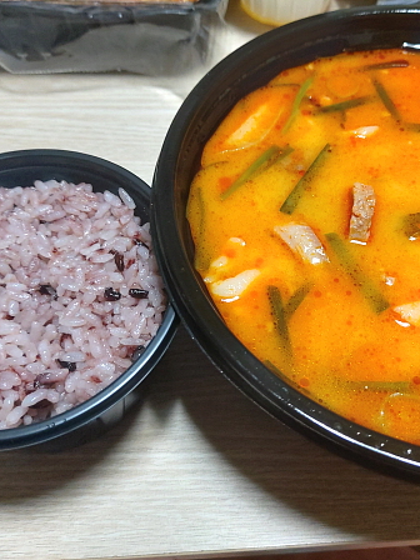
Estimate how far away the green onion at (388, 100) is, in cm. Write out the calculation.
Opposite edges: (373, 77), (399, 123)
Actual size ≈ 2.6 cm
Apparent size = √((399 − 373)² + (123 − 77)²) = 53 px
Focal length ≈ 580 px
Depth = focal length × actual size ÷ apparent size = 580 × 2.6 ÷ 53 = 28.5 cm
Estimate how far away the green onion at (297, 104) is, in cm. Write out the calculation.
Opposite edges: (308, 77), (284, 133)
Actual size ≈ 3.0 cm
Apparent size = √((308 − 284)² + (133 − 77)²) = 61 px
Depth = focal length × actual size ÷ apparent size = 580 × 3.0 ÷ 61 = 28.5 cm
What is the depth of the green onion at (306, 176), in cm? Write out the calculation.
Opposite edges: (330, 144), (284, 213)
Actual size ≈ 3.8 cm
Apparent size = √((330 − 284)² + (213 − 144)²) = 83 px
Depth = focal length × actual size ÷ apparent size = 580 × 3.8 ÷ 83 = 26.6 cm
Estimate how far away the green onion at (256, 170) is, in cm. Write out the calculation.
Opposite edges: (221, 197), (292, 148)
Actual size ≈ 3.9 cm
Apparent size = √((292 − 221)² + (197 − 148)²) = 86 px
Depth = focal length × actual size ÷ apparent size = 580 × 3.9 ÷ 86 = 26.3 cm
